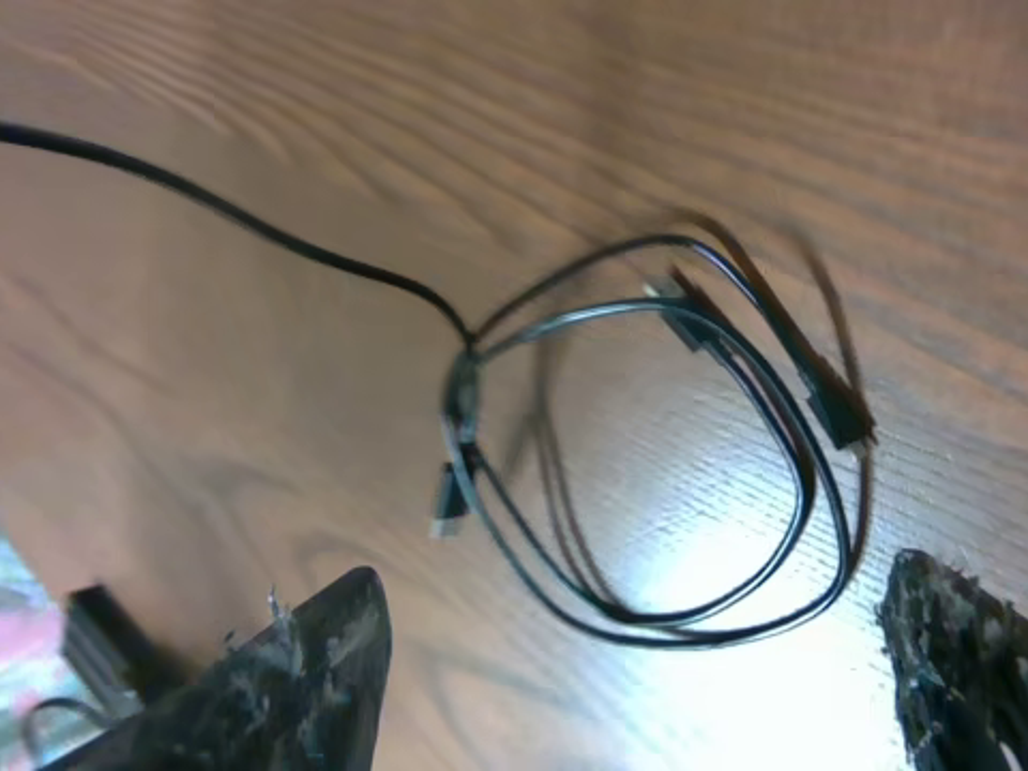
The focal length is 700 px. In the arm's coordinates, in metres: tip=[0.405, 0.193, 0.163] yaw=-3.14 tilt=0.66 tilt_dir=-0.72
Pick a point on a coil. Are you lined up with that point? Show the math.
Coil: pixel (647, 431)
Going straight down, the gripper lands at: (868, 480)
Error right in the image ≈ -0.089 m
Error up in the image ≈ 0.013 m
Image right, in the arm's axes = (cos(yaw), sin(yaw)) = (cos(-3.14), sin(-3.14)) = (-1.000, -0.002)
Image up, in the arm's axes = (-sin(yaw), cos(yaw)) = (0.002, -1.000)
Move = error right × image right + error up × image up = -0.089 × (-1.000, -0.002) + 0.013 × (0.002, -1.000) = (0.089, -0.013) m
New position = tip + move = (0.405, 0.193) + (0.089, -0.013) = (0.494, 0.180) m
Length of the move = √(0.089² + (-0.013)²) = 0.090 m
Lined up (within 0.02 m)? 0.090 ≥ 0.02, so no
